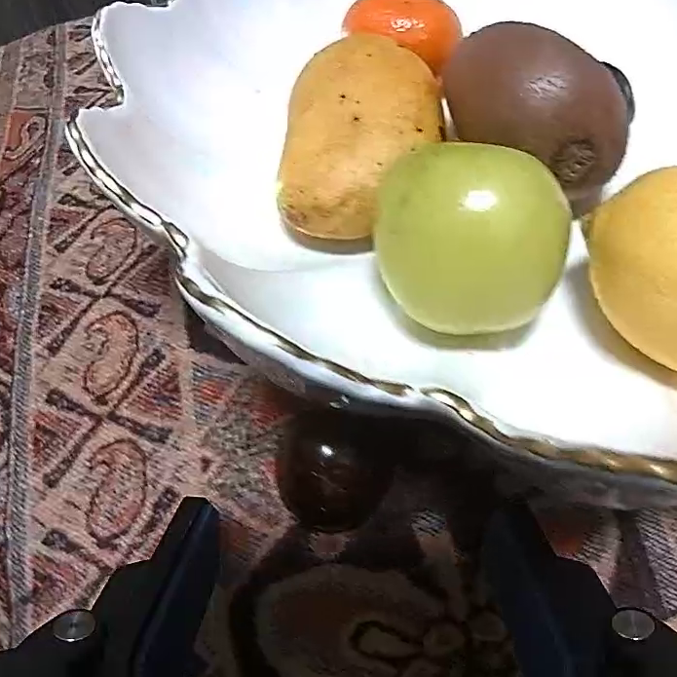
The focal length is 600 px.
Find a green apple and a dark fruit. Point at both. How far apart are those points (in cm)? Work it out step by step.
Green apple: pixel (469, 222), depth ≈ 12.4 cm
Dark fruit: pixel (333, 460), depth ≈ 12.3 cm
Gap across the image ≈ 5.7 cm
Depth gap = 12.4 - 12.3 = 0.1 cm
Distance = sqrt(gap across the image^2 + depth gap^2) = sqrt(5.7^2 + 0.1^2) = 5.7 cm
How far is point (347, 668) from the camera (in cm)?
11.7
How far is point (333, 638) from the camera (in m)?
0.121
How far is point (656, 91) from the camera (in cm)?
21.7
